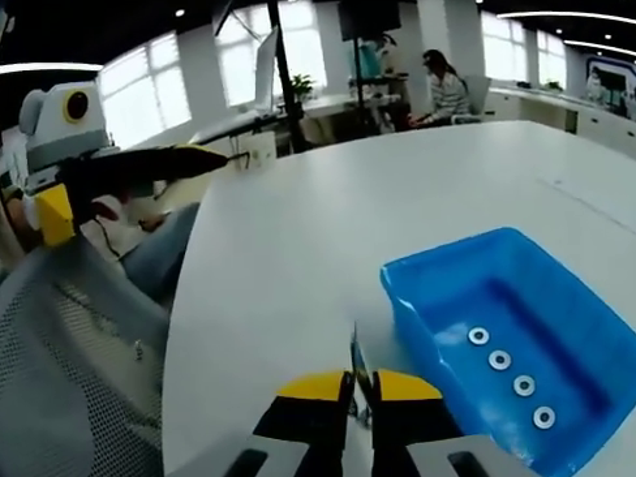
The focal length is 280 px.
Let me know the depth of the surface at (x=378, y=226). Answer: The camera is 0.326 metres from the surface at (x=378, y=226).
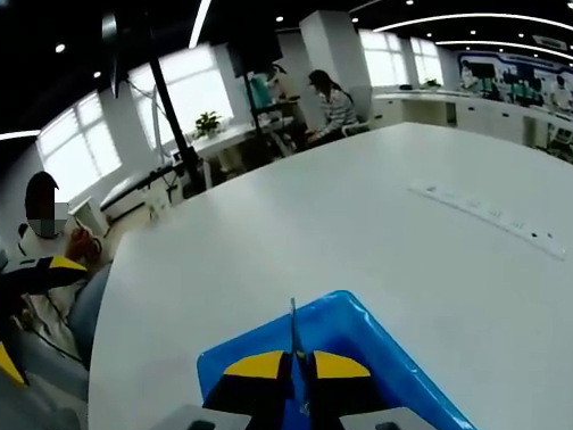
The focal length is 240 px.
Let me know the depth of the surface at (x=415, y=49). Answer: The camera is 4.353 metres from the surface at (x=415, y=49).
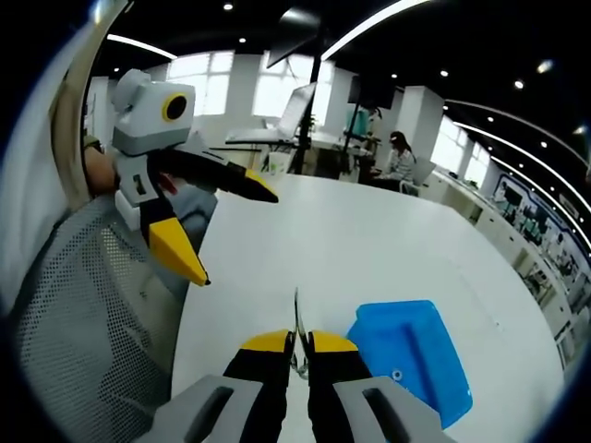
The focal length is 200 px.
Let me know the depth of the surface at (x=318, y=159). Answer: The camera is 2.642 metres from the surface at (x=318, y=159).
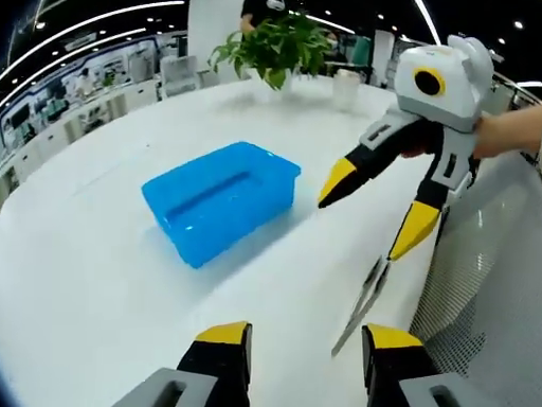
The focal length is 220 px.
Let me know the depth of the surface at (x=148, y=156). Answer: The camera is 0.434 metres from the surface at (x=148, y=156).
